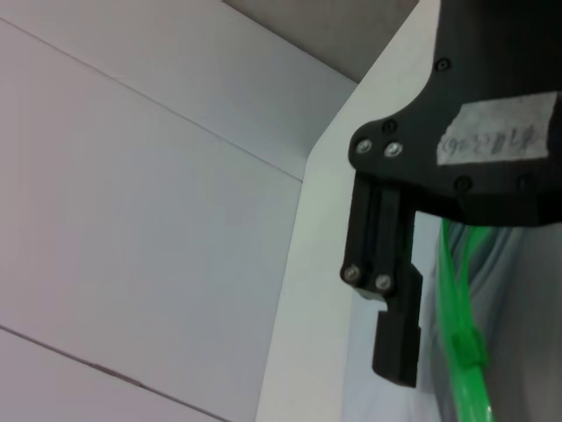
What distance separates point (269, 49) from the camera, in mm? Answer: Approximately 991 mm.
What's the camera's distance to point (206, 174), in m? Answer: Looks like 0.703 m.
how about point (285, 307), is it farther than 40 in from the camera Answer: Nope
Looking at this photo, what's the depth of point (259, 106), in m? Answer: Roughly 0.865 m.
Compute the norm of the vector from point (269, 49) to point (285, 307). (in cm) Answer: About 57.0 cm, straight-line.
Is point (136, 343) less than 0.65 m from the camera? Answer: Yep
